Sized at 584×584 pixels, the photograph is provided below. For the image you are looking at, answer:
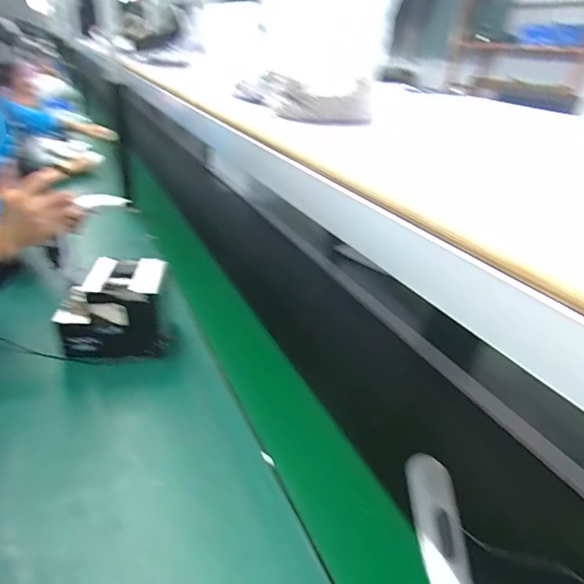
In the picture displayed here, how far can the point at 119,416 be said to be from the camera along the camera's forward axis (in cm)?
70.6

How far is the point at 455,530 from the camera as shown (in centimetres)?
55.4

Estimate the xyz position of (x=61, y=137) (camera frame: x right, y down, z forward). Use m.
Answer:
(-1.096, -0.735, 2.011)

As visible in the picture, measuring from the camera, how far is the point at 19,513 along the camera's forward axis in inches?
22.39

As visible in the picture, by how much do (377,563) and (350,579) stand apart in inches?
2.33

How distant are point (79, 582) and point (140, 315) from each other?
0.414 meters

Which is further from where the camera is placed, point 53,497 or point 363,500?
point 363,500

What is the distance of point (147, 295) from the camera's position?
76.2cm

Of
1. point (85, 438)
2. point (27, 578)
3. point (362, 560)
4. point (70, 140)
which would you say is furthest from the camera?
point (70, 140)

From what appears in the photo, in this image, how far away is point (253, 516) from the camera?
546mm

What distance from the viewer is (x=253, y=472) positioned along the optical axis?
61.2cm

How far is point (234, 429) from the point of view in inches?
26.81

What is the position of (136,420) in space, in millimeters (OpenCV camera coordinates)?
(-255, 212, 694)

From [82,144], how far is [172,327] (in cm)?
173.3

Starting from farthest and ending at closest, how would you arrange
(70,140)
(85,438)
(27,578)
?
(70,140) → (85,438) → (27,578)

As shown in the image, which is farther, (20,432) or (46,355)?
(46,355)

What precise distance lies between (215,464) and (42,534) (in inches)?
8.98

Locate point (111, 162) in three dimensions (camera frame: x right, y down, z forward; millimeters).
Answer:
(-744, -535, 1744)

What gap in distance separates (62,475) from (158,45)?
1.255 meters

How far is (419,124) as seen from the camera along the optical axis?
0.746m

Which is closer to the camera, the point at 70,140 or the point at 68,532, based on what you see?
the point at 68,532

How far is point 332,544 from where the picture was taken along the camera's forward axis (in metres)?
0.796

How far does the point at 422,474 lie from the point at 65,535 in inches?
18.67
